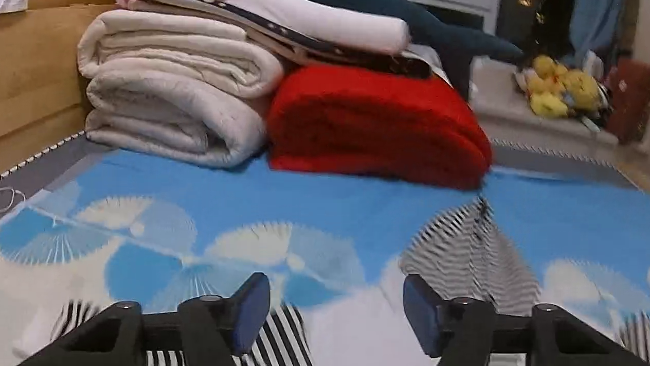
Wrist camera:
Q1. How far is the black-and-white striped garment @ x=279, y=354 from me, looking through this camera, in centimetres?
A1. 42.6

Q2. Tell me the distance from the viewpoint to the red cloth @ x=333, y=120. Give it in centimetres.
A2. 87.9

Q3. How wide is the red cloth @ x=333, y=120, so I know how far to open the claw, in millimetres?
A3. 251

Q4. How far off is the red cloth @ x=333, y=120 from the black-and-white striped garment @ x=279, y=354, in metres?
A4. 0.579

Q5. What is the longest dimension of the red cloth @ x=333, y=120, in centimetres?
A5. 54.0

